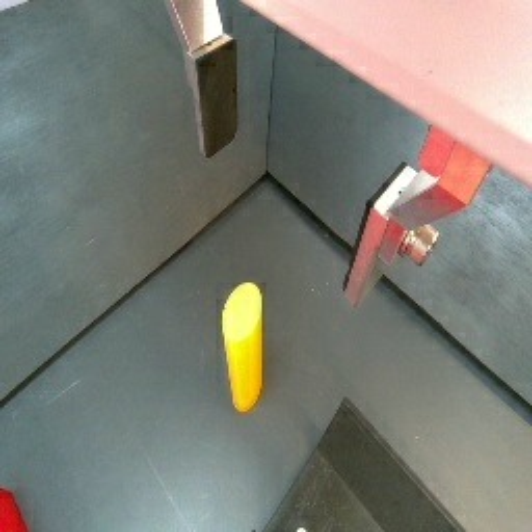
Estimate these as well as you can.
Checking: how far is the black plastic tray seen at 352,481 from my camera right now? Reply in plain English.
Looks like 245 millimeters.

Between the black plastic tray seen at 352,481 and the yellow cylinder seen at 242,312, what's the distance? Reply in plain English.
Roughly 134 millimeters.

